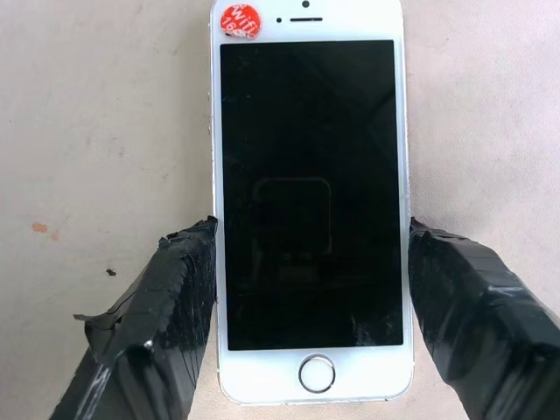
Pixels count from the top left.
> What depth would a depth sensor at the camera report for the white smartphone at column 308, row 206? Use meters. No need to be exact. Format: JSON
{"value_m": 0.10}
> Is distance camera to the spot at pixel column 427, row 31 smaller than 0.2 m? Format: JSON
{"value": true}
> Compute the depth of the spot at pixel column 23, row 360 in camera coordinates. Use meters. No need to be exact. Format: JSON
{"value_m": 0.11}
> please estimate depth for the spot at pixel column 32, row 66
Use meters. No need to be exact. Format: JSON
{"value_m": 0.11}
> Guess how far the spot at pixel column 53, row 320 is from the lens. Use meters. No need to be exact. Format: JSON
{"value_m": 0.11}
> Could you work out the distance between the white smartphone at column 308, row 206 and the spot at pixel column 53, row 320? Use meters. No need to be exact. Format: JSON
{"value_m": 0.09}
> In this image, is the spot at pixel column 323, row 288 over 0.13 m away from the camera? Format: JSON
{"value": false}
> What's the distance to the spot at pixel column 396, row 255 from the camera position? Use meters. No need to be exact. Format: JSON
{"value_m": 0.09}
